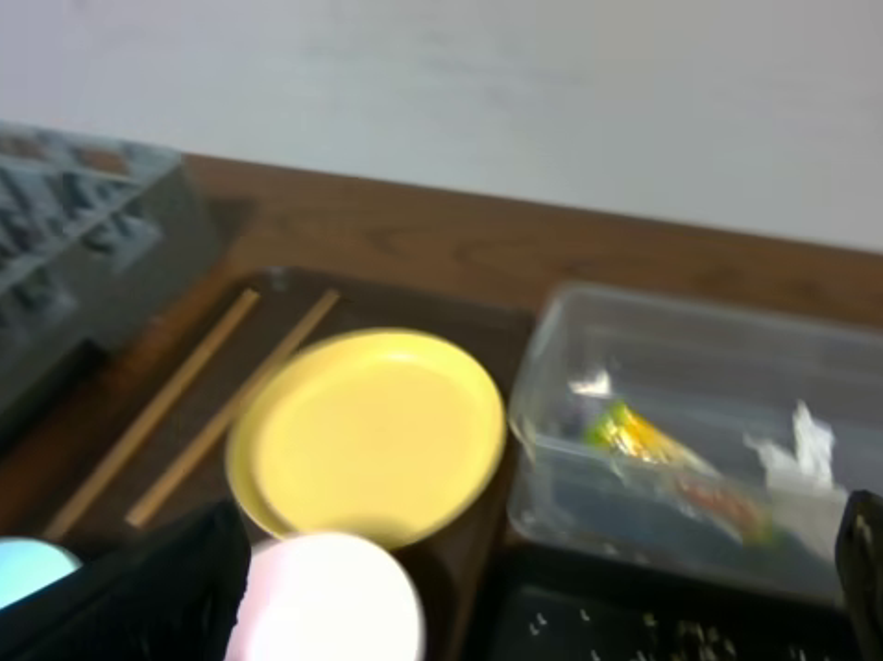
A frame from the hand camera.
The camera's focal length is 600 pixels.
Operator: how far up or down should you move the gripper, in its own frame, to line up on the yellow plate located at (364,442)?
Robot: down: 17.7 cm
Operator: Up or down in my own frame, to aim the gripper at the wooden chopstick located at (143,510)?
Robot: down
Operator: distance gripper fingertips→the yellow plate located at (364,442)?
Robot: 35.2 cm
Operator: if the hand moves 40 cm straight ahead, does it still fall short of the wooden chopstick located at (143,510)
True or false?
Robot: false
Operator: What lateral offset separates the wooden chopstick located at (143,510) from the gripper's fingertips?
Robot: left: 25.4 cm
